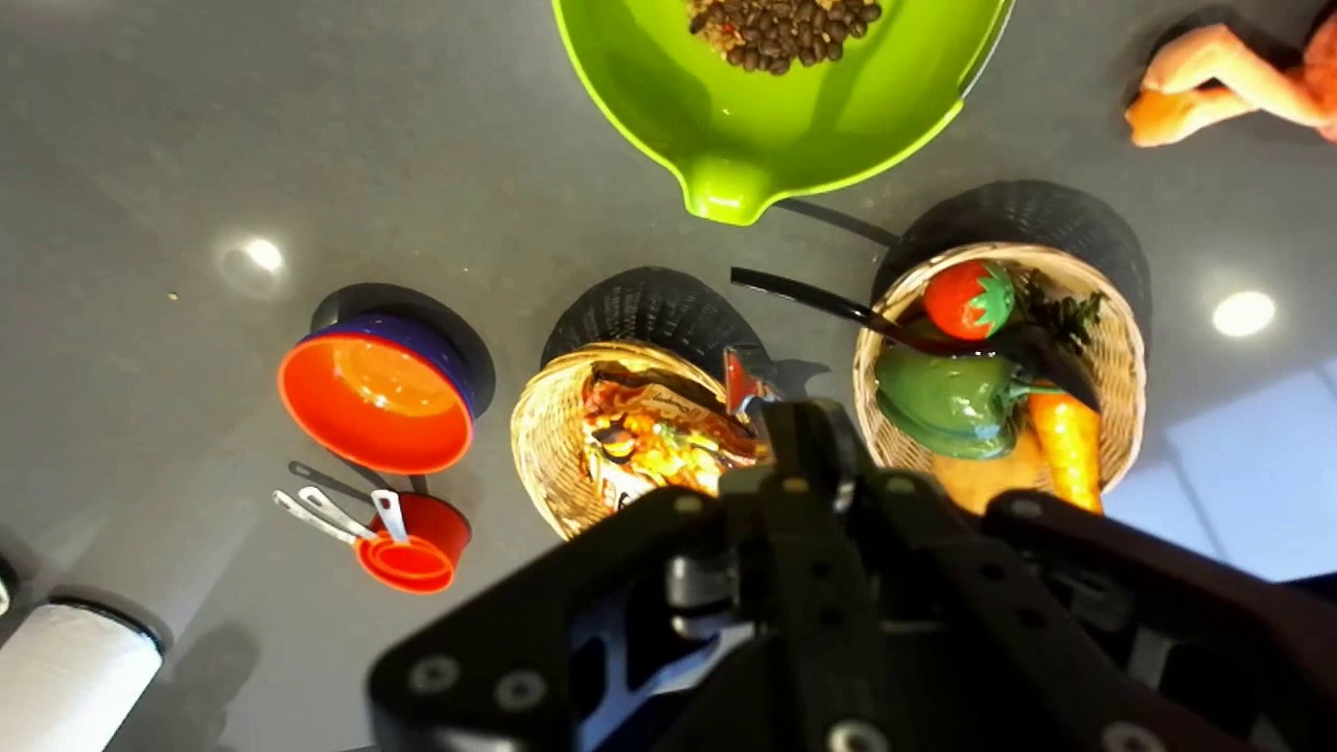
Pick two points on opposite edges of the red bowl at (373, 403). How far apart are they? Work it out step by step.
Physical size ≈ 14.0 cm
Edges: (283, 361), (470, 444)
Apparent size = √((470 - 283)² + (444 - 361)²) = 205 px
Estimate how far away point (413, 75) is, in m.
0.442
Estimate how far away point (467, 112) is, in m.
0.451
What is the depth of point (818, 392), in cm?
54.8
